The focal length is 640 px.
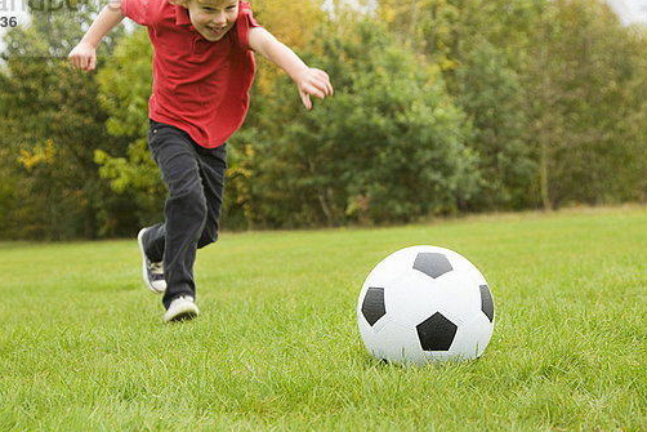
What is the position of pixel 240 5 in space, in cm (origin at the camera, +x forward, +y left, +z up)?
(412, 54, 136)

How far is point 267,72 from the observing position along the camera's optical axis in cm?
2928

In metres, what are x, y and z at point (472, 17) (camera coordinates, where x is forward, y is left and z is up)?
(32.24, -7.52, 10.03)

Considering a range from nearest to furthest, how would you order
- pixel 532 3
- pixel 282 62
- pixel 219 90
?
pixel 282 62, pixel 219 90, pixel 532 3

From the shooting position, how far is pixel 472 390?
94.9 inches

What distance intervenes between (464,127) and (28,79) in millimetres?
19060

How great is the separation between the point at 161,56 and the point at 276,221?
25419 mm

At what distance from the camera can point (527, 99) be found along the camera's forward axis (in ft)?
94.8

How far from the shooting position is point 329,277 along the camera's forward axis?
22.5 feet

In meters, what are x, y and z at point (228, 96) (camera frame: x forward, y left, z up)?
(4.50, 0.67, 0.85)

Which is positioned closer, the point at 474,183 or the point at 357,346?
the point at 357,346

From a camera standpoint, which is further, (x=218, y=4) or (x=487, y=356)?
(x=218, y=4)

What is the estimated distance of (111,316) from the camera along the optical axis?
482cm

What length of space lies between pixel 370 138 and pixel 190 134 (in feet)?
69.9

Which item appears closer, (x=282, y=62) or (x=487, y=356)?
(x=487, y=356)

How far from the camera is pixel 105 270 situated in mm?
10552

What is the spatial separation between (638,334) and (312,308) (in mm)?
2063

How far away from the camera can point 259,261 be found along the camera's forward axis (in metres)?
10.6

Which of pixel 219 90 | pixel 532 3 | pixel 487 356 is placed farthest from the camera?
pixel 532 3

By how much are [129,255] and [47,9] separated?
65.4ft

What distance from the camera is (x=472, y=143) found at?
29.7 metres

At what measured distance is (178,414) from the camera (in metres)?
2.17

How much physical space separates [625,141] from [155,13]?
1132 inches
